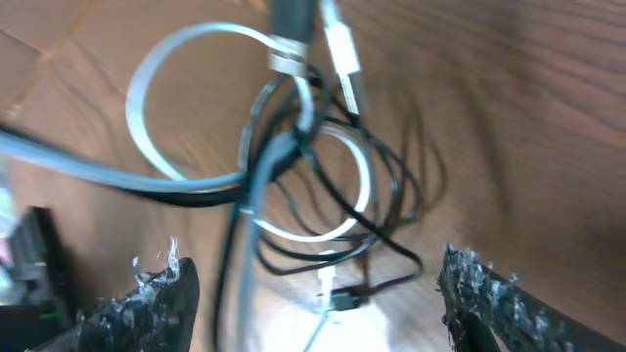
| measured depth of pixel (379, 321) | 203 mm. |
| est. distance pixel (379, 321) to pixel (335, 228) | 69 mm. |
| farther from viewpoint pixel (451, 168) vs pixel (54, 117) | Pixel (54, 117). |
